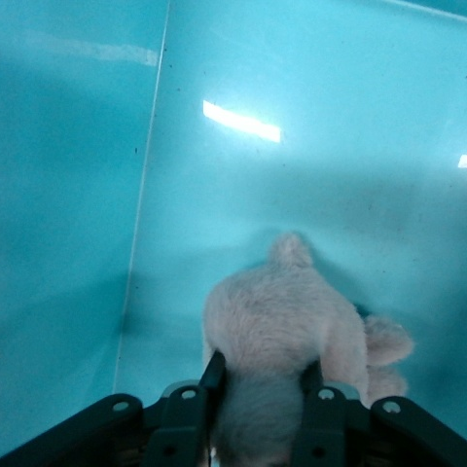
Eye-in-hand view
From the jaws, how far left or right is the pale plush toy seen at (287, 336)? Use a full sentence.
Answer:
The lateral shift required before the jaws line up with the pale plush toy seen at (287, 336) is 0.4 in to the right.
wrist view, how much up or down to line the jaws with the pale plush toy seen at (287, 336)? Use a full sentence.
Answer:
The gripper's vertical error to the pale plush toy seen at (287, 336), expressed in its own frame, is 1.1 in up.
